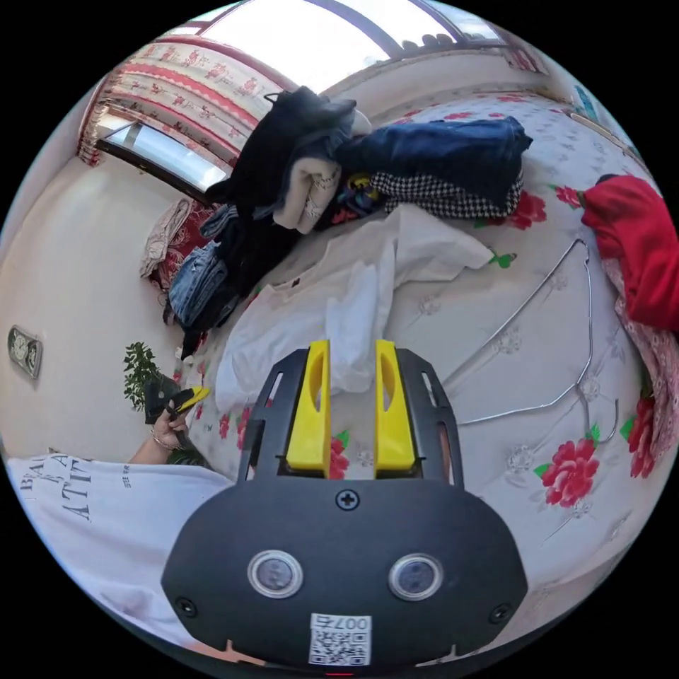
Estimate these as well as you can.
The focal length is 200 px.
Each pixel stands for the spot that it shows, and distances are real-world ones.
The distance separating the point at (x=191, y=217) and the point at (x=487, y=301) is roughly 2112 millimetres.
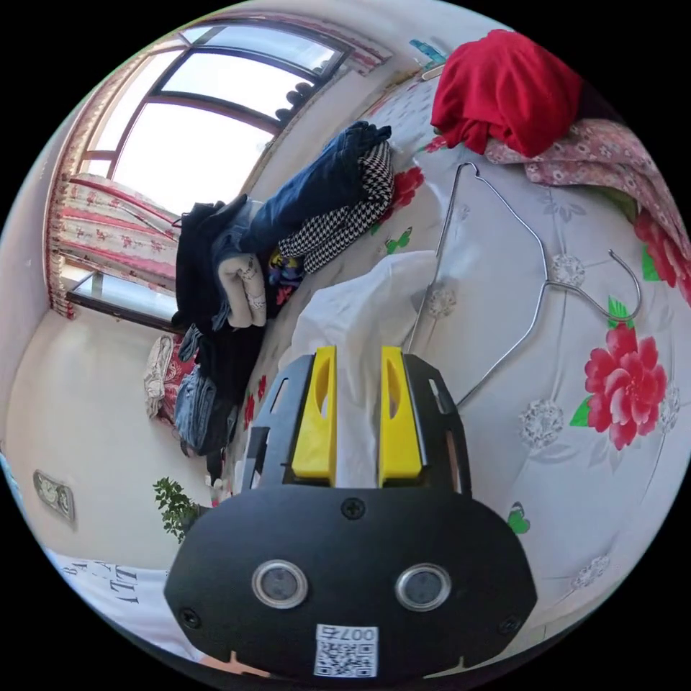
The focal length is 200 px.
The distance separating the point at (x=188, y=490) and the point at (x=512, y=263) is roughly 2344 millimetres.
